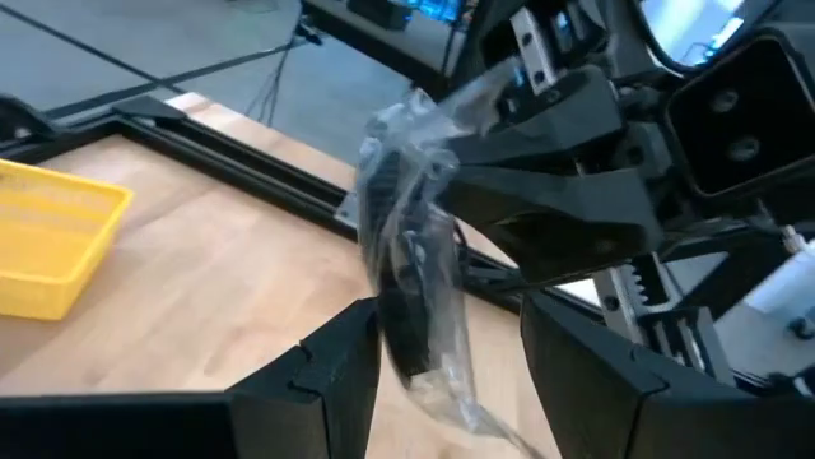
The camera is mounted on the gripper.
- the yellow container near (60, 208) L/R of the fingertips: Left
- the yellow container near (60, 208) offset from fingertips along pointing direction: 0.235 metres
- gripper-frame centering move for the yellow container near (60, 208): Left by 0.308 metres, down by 0.043 metres
